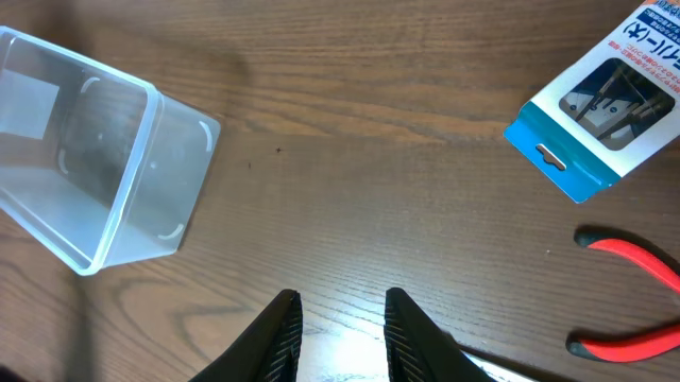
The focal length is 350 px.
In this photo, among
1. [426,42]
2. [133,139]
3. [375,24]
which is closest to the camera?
[426,42]

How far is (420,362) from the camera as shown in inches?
2.38

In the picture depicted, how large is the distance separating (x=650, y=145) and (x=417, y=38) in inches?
7.31

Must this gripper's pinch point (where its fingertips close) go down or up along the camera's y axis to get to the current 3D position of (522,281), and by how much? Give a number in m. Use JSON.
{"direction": "down", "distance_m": 0.033}

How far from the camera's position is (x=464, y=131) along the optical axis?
10.95 inches

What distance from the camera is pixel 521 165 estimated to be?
10.21 inches

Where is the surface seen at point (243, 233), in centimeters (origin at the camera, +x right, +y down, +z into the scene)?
(-9.6, 4.6, 35.7)

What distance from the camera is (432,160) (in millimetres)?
287

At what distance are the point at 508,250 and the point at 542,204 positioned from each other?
0.138 feet

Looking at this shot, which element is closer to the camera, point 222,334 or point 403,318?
point 403,318

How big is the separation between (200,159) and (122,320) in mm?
231

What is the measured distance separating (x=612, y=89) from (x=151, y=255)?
41.5cm

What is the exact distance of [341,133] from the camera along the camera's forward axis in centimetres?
32.3

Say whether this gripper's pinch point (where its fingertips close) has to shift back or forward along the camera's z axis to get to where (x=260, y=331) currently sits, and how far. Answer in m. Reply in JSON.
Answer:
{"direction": "back", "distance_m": 0.027}

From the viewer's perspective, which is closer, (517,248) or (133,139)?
(517,248)

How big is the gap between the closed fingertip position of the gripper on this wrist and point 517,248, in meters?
0.210

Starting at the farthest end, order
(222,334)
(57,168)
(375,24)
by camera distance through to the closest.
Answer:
(57,168) → (222,334) → (375,24)

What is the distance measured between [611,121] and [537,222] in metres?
0.081

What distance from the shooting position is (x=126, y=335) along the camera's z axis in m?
0.415

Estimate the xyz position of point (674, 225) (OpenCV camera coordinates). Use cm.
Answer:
(21.8, 2.3, 22.1)

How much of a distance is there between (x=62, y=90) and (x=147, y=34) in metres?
0.167

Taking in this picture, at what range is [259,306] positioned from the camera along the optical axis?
34.2 centimetres

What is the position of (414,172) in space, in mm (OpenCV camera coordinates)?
(66, -14, 292)

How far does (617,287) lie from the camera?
9.02 inches

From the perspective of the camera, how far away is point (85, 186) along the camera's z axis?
472 mm

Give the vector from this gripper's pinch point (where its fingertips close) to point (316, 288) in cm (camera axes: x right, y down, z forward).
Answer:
(-1.9, 5.6, 22.4)

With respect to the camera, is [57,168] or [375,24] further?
[57,168]
